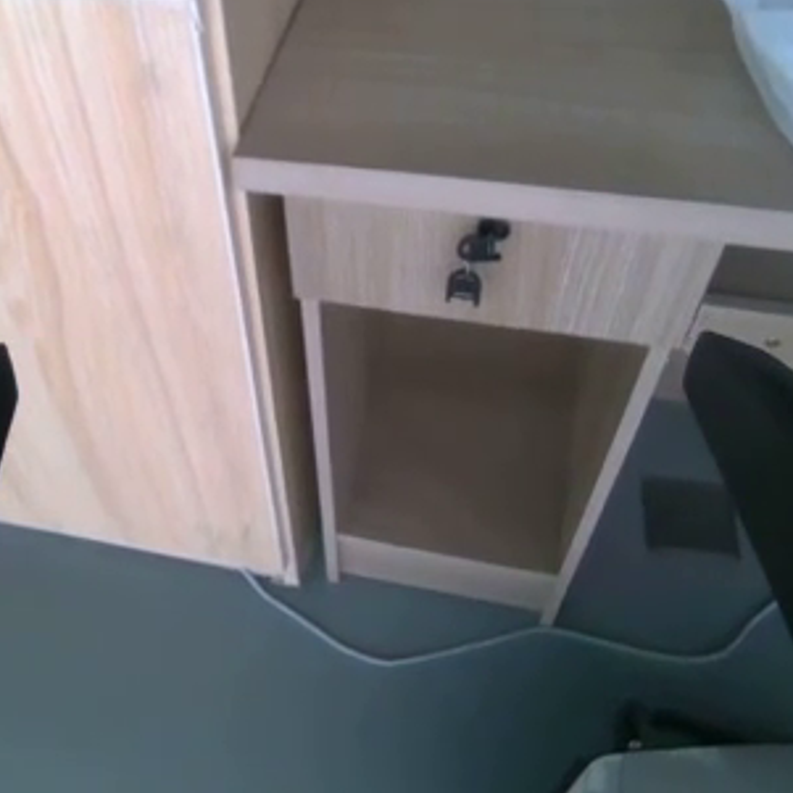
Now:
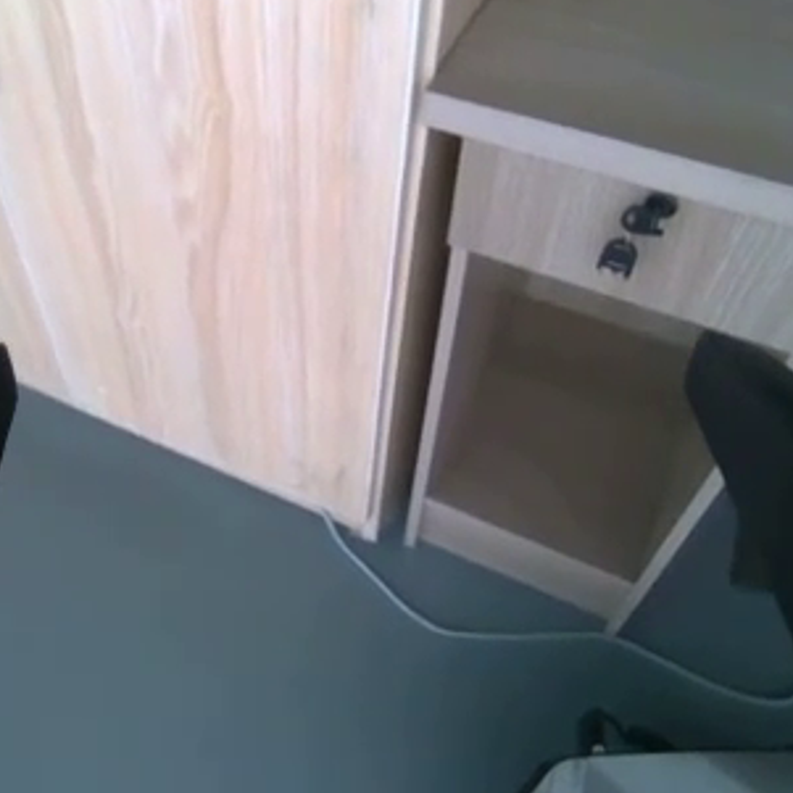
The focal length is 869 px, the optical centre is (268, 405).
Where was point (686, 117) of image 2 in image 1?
[499, 138]
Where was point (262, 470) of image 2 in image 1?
[167, 541]
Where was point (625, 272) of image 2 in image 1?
[474, 299]
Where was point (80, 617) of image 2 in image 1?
[10, 736]
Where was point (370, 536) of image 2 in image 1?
[291, 581]
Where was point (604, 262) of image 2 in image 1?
[452, 293]
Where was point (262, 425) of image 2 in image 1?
[155, 500]
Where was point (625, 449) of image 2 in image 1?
[522, 441]
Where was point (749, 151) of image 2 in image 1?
[567, 164]
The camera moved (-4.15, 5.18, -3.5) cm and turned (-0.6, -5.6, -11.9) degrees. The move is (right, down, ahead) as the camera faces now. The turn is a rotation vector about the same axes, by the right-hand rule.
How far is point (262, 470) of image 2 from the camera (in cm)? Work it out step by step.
In image 1: (167, 541)
Lens distortion: small
Corrected for the turn = (167, 541) rotated by (0.6, 5.6, 11.9) degrees = (227, 516)
Parallax in y = 516 − 470 = 46 px
Pixels from centre = 516 − 405 = 111 px
Depth = (focal length × move down − pixels from centre × move ahead) ÷ parallax = (869 × 5.18 − 111 × (-3.5)) ÷ 46 = (4501.42 − (-388.5)) ÷ 46 = 4889.92 ÷ 46 = 106.3 cm
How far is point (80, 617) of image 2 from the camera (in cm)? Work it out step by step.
In image 1: (10, 736)
Lens distortion: small
Corrected for the turn = (10, 736) rotated by (0.6, 5.6, 11.9) degrees = (41, 667)
Parallax in y = 667 − 617 = 50 px
Pixels from centre = 667 − 405 = 262 px
Depth = (focal length × move down − pixels from centre × move ahead) ÷ parallax = (869 × 5.18 − 262 × (-3.5)) ÷ 50 = (4501.42 − (-917)) ÷ 50 = 5418.42 ÷ 50 = 108.4 cm
